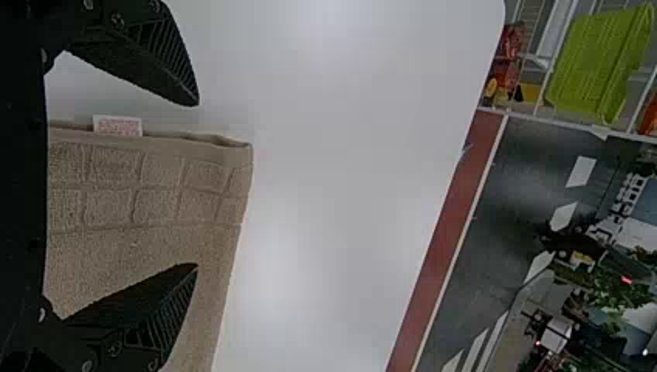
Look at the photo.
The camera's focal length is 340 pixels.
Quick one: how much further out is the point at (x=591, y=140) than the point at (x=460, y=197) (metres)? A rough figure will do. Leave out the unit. 2.8
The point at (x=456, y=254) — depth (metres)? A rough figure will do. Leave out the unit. 3.0
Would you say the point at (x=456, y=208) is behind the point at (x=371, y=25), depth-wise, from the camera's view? Yep
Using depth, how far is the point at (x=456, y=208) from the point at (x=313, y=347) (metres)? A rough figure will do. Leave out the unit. 2.6
